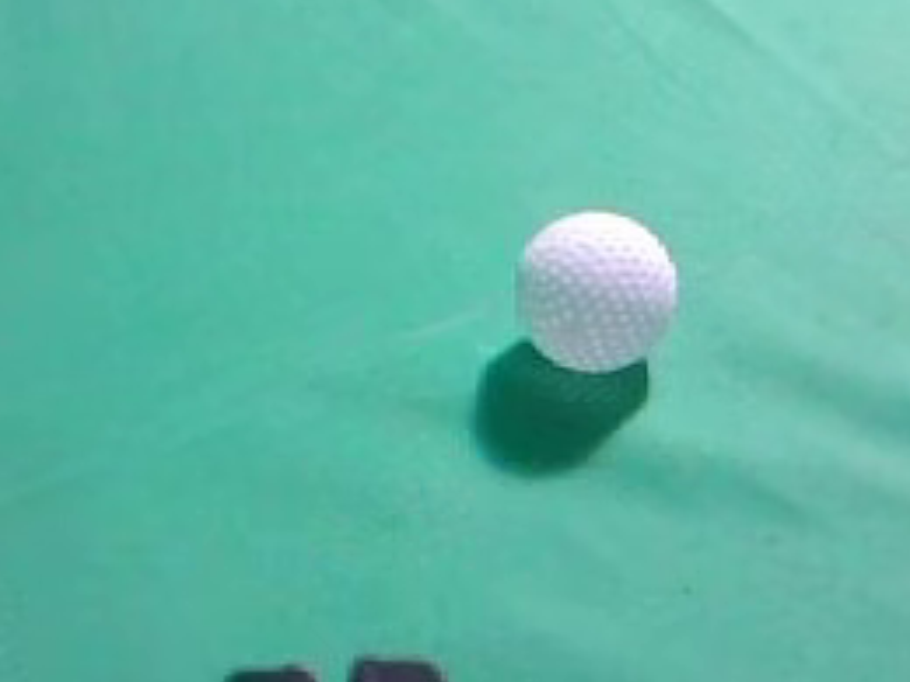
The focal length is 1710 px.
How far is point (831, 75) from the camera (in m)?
0.428
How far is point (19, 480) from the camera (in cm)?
36.3
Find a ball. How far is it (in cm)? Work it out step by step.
Pixel: (600, 288)
Edges: (519, 293), (677, 293)
Apparent size = 677 - 519 = 158 px
Physical size ≈ 3.2 cm
Depth = focal length · physical size / apparent size = 1710 · 3.2 / 158 = 34.6 cm
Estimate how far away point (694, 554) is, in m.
0.336
